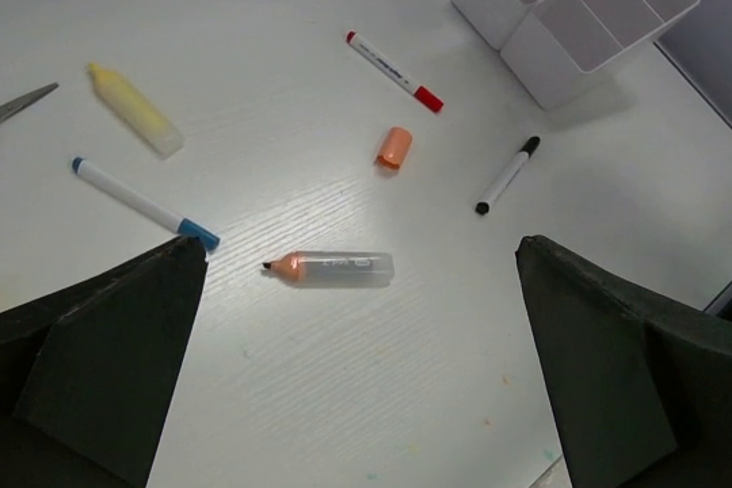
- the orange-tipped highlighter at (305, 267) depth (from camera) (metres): 0.403
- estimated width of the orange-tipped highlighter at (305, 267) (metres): 0.026
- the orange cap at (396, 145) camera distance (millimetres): 483
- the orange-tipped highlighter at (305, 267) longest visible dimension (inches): 4.0
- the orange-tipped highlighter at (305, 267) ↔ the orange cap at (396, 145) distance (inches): 5.7
